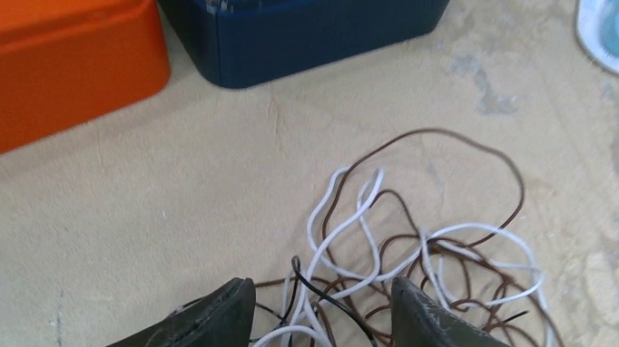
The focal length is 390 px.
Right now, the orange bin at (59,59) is 14.7 cm from the gripper tips.
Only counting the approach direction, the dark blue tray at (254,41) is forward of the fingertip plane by 12.2 cm.
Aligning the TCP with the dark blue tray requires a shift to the left.
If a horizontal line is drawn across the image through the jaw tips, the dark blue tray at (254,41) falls above it.
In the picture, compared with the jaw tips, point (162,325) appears lower.
